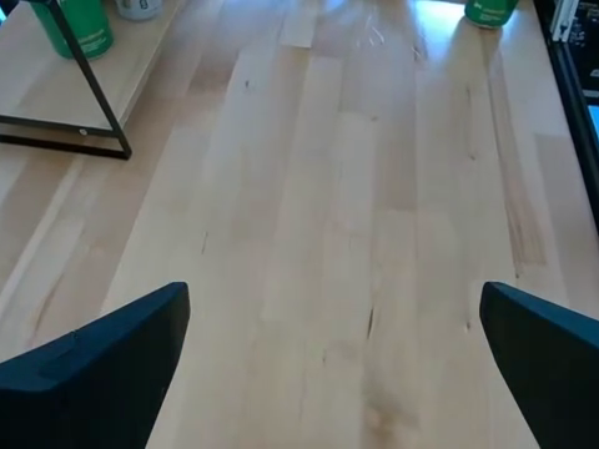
<question>Point 543,146 is how far from the camera?</question>
<answer>0.481 m</answer>
<question>Which sits closer to the camera, point 112,307 or point 534,303, in this frame?</question>
<answer>point 534,303</answer>
<question>How far is point 112,307 to point 343,125?</question>
<answer>0.317 m</answer>
<question>Find the distance between point 181,363 and the camera.</question>
<answer>0.336 m</answer>
<question>What depth would a depth sensor at the camera report for point 265,49?</question>
<answer>0.547 m</answer>
